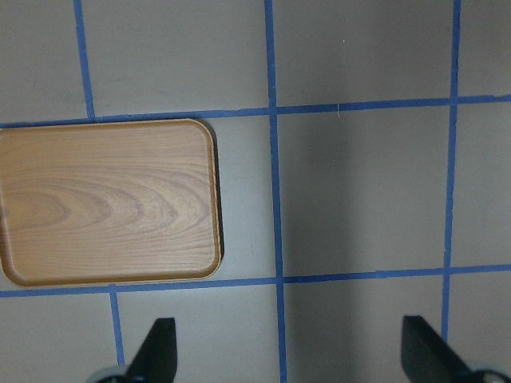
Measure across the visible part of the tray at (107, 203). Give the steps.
True span ~ 22.4 cm
Edge pixels: (104, 124), (112, 282)
Apparent span = sqrt((112 - 104)**2 + (282 - 124)**2) = 158 px
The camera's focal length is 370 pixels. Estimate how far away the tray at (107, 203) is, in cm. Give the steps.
Depth = focal length * true span / apparent span = 370 * 22.4 / 158 = 52.5 cm
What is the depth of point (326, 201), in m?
0.52
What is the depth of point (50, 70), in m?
0.48
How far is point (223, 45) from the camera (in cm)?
48.0
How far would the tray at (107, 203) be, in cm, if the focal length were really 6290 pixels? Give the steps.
Depth = focal length * true span / apparent span = 6290 * 22.4 / 158 = 891.7 cm
